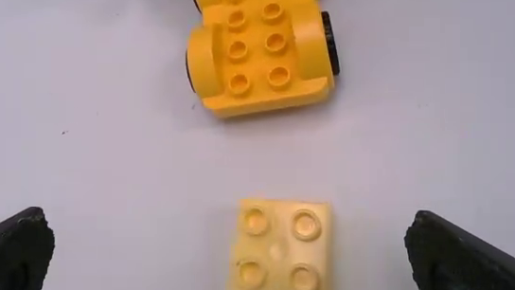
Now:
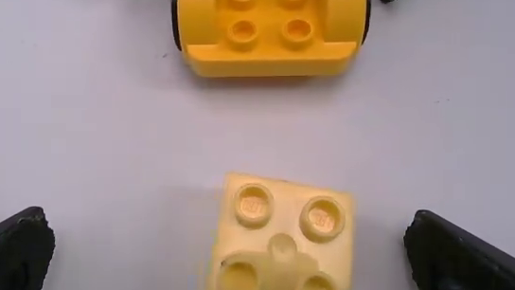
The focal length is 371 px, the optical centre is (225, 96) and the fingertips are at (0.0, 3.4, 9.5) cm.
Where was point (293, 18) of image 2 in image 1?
[274, 66]
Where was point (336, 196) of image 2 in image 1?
[313, 207]
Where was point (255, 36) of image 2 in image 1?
[247, 86]
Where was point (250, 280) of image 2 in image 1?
[259, 274]
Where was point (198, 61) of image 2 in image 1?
[211, 109]
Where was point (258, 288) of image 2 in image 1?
[262, 278]
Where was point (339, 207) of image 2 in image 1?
[314, 215]
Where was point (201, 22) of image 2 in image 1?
[208, 80]
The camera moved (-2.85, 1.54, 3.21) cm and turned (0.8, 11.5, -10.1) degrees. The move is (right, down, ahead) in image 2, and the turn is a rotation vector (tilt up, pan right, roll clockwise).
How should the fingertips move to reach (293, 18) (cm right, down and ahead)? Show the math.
Same point in image 1: (274, 66)
Lens distortion: small
With the camera's turn undone = (274, 66) rotated by (-0.8, -11.5, 10.1) degrees = (204, 74)
Parallax in x = 204 - 293 = -89 px
Pixels from centre = 204 - 225 = -21 px
Depth = (focal length * move right - pixels from centre * move ahead) / parallax = (371 * (-2.85) - (-21) * 3.21) / (-89) = (-1057.35 - (-67.41)) / (-89) = -989.94 / (-89) = 11.1 cm
Right of the camera = (x - centre x) * depth / focal length = (293 - 225) * 11.1 / 371 = 2.0 cm
Down from the camera = (y - centre y) * depth / focal length = (18 - 96) * 11.1 / 371 = -2.3 cm
From the fingertips = (right, down, depth) - fingertips = (2.0, -2.3, 11.1) - (0.0, 3.4, 9.5) = (2.0, -5.7, 1.6) cm
Between the fingers? no
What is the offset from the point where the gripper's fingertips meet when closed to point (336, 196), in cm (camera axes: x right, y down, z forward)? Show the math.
Same point in image 1: (313, 207)
Lens distortion: small
With the camera's turn undone = (313, 207) rotated by (-0.8, -11.5, 10.1) degrees = (217, 217)
Parallax in x = 217 - 336 = -119 px
Pixels from centre = 217 - 225 = -8 px
Depth = (focal length * move right - pixels from centre * move ahead) / parallax = (371 * (-2.85) - (-8) * 3.21) / (-119) = (-1057.35 - (-25.68)) / (-119) = -1031.67 / (-119) = 8.7 cm
Right of the camera = (x - centre x) * depth / focal length = (336 - 225) * 8.7 / 371 = 2.6 cm
Down from the camera = (y - centre y) * depth / focal length = (196 - 96) * 8.7 / 371 = 2.3 cm
From the fingertips = (right, down, depth) - fingertips = (2.6, 2.3, 8.7) - (0.0, 3.4, 9.5) = (2.6, -1.1, -0.8) cm
Between the fingers? maybe
